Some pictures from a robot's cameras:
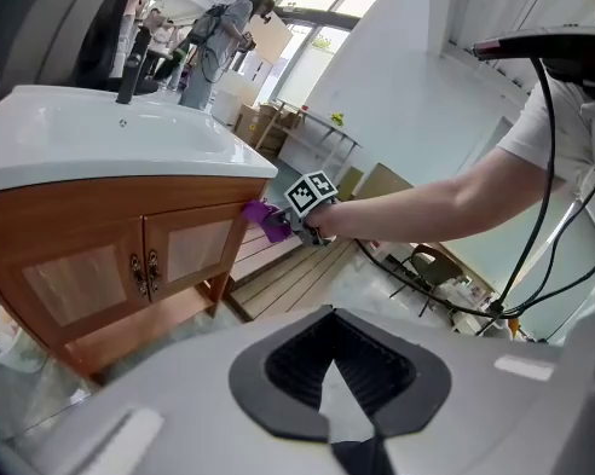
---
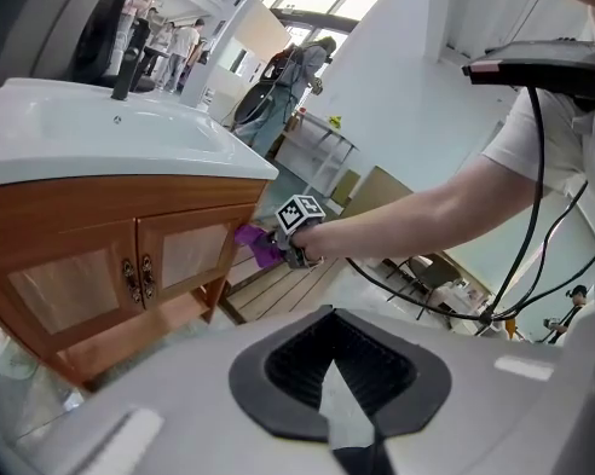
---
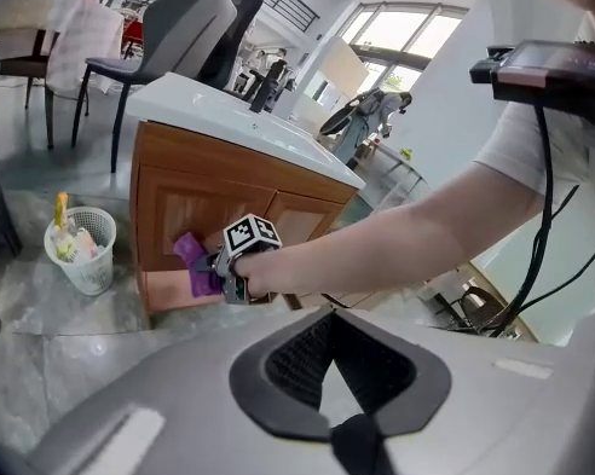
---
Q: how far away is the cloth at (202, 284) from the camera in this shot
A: About 1.3 ft.
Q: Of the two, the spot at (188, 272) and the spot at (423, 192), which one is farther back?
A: The spot at (423, 192).
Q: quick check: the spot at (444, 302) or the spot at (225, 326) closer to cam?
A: The spot at (225, 326).
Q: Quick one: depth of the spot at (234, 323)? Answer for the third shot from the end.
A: About 3.1 ft.
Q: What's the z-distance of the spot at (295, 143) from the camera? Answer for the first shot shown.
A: About 8.4 ft.
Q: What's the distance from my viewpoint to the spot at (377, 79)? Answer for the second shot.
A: About 6.0 ft.
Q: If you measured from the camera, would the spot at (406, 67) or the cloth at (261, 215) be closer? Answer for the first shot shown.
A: The cloth at (261, 215).
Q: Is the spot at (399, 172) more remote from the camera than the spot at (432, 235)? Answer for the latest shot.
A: Yes.
